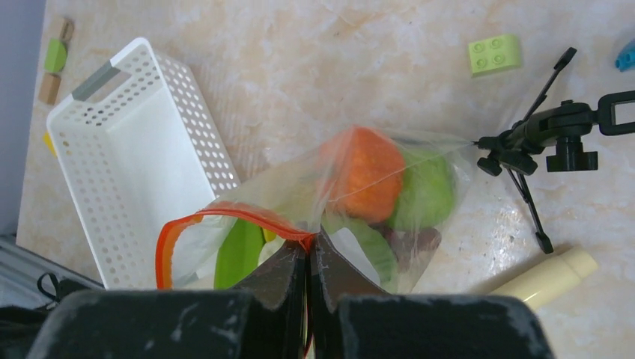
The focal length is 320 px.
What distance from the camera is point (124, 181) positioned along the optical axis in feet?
1.667

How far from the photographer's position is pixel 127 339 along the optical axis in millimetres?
31

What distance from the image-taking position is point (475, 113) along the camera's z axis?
0.347 meters

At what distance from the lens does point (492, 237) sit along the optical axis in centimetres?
34.5

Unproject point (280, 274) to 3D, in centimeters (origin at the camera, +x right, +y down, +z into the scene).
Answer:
(-1.0, 2.4, 8.5)

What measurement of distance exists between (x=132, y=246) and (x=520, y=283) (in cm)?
49.1

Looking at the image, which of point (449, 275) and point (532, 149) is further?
point (449, 275)

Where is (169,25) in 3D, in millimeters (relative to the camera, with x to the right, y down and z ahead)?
(-221, -234, 479)

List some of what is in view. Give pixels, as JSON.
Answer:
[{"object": "clear floppy plastic bag", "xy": [292, 183]}]

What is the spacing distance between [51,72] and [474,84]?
670 millimetres

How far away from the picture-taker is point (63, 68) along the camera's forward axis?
55.5cm

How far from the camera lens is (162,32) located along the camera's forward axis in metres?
0.483

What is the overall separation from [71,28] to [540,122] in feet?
2.272

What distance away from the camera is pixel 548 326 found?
329 millimetres

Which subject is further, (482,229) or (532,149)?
(482,229)

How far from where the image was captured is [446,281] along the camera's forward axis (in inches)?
14.20

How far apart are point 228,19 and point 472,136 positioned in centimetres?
35.4

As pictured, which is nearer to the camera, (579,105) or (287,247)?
(287,247)
